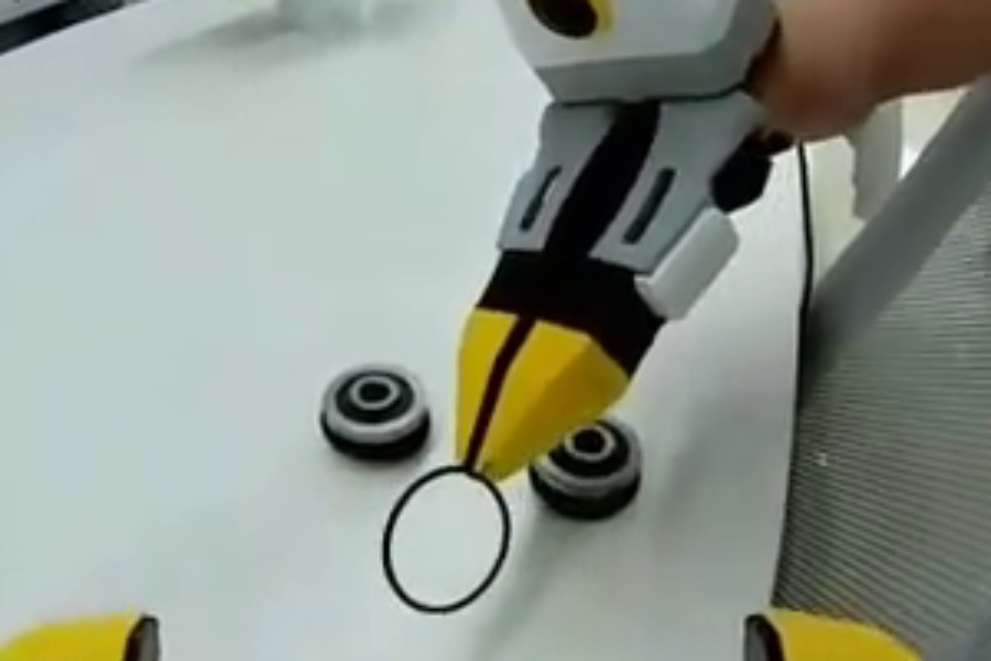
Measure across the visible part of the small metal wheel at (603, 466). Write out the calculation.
Real size ≈ 4.1 cm
Edge pixels: (551, 507), (638, 440)
Apparent size = √((638 - 551)² + (507 - 440)²) = 110 px
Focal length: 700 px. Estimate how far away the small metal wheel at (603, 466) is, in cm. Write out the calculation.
Distance = focal length · real size / apparent size = 700 · 4.1 / 110 = 26.1 cm
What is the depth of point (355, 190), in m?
0.46
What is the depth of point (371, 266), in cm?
38.5
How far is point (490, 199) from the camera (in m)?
0.45
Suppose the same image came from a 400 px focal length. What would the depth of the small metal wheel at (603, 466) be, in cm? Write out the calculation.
Distance = focal length · real size / apparent size = 400 · 4.1 / 110 = 14.9 cm
